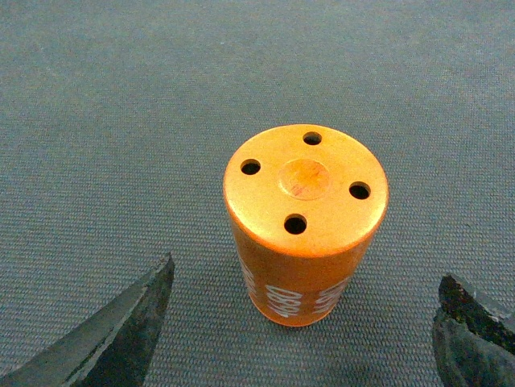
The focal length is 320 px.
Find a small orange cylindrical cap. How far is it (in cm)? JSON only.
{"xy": [306, 222], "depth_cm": 8.0}
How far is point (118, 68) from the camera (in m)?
0.264
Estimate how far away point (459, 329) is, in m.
0.086
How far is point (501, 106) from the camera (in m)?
0.225
